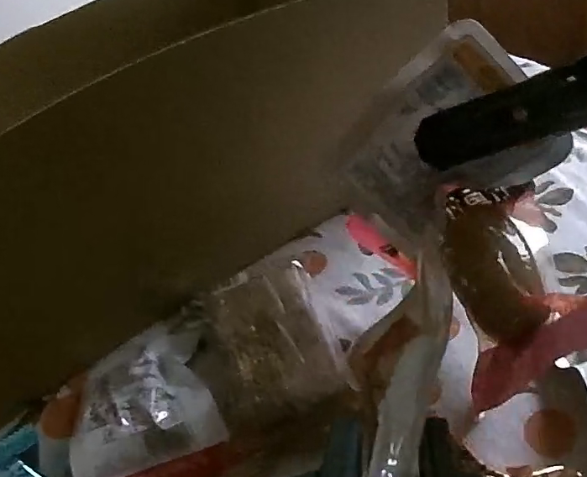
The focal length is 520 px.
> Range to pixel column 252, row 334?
Around 20.7 centimeters
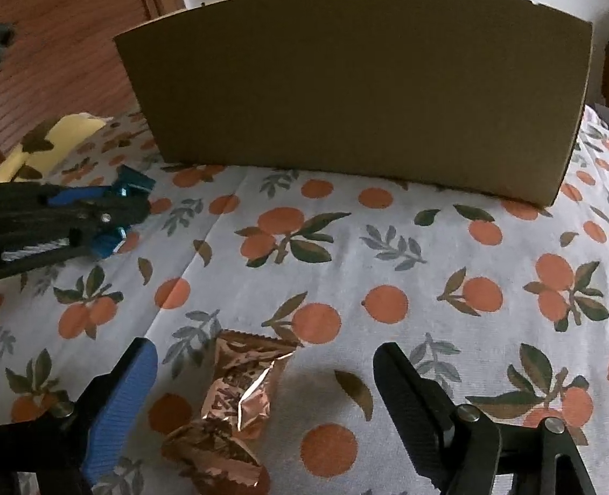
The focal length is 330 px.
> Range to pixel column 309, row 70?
Around 16.8 centimeters
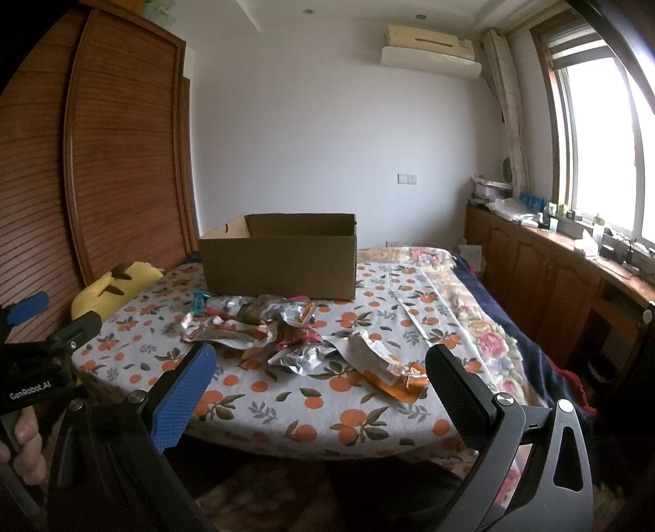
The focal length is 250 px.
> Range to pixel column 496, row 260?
Around 155.5 centimeters
